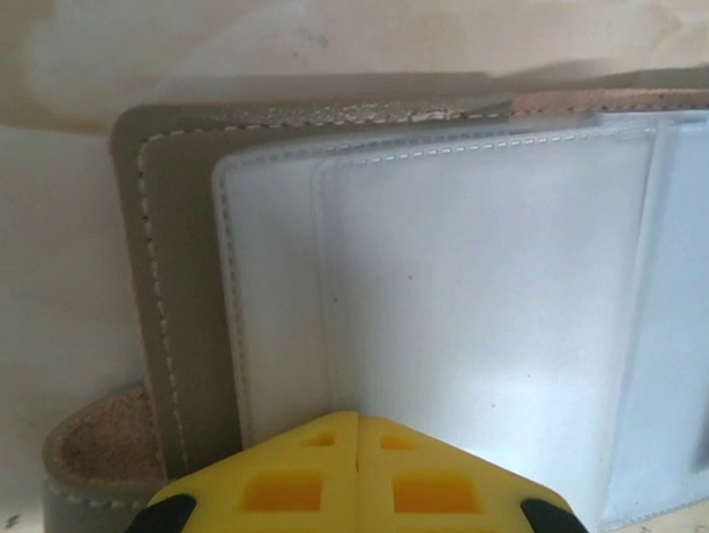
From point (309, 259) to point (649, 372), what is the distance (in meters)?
0.078

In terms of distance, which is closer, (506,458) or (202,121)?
(202,121)

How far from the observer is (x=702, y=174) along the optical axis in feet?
0.311

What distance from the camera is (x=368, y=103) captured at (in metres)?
0.078

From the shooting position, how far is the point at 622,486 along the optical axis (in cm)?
12.1

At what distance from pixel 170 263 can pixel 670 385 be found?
104 mm

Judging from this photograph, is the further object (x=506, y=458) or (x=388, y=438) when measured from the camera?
(x=506, y=458)

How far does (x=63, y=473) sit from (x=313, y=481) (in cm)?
3.5

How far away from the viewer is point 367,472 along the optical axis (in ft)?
0.232

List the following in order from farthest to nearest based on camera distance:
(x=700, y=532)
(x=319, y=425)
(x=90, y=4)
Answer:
(x=700, y=532) > (x=319, y=425) > (x=90, y=4)

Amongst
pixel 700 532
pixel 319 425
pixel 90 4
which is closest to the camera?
pixel 90 4

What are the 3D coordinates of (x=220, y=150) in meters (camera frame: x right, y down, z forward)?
(-0.018, -0.016, 0.072)

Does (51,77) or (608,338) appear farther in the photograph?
(608,338)

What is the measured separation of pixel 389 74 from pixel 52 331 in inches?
2.48

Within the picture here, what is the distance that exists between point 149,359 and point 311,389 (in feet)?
0.083

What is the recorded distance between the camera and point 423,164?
3.10 inches

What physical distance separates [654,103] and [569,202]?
2.4 centimetres

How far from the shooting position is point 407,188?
7.9cm

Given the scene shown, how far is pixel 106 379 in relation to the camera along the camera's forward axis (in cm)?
8.2

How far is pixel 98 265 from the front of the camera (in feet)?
0.249

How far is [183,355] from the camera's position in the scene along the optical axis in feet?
0.258

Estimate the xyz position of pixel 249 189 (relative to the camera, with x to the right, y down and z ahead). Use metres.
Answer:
(-0.015, -0.011, 0.073)

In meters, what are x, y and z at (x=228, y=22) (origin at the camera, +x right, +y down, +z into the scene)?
(-0.017, -0.033, 0.069)
